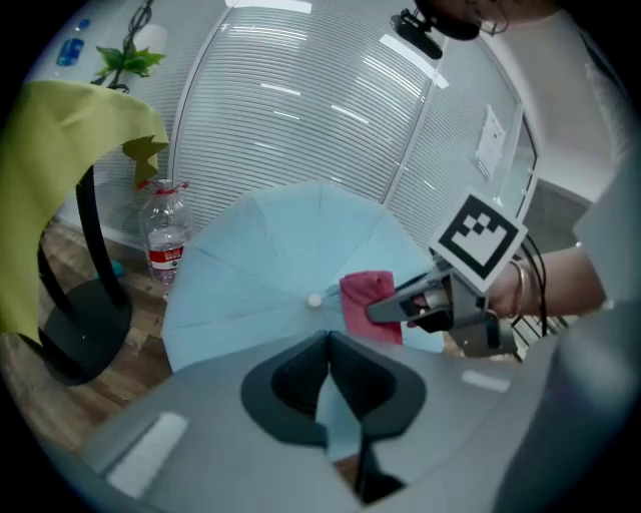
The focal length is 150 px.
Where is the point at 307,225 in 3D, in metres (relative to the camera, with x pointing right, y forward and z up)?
(-0.036, 0.349, 0.070)

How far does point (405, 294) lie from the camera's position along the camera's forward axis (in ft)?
0.486

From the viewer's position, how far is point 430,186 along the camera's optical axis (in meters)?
0.779

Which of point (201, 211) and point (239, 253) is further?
point (201, 211)

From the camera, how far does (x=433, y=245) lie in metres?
0.115

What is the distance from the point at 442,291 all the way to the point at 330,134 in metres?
0.762

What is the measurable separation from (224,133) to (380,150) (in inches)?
29.68

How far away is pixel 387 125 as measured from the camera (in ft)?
1.930

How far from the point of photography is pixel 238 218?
348 mm

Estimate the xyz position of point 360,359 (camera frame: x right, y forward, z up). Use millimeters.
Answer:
(19, 70, -55)

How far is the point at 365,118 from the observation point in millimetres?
564

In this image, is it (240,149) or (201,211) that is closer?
(240,149)

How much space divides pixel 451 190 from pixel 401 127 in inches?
22.27

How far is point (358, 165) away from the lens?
68.2 centimetres

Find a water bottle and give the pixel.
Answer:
[165,234]

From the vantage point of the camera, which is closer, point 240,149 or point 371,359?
point 371,359

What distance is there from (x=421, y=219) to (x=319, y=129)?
81.2cm

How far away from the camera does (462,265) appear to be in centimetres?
9.7
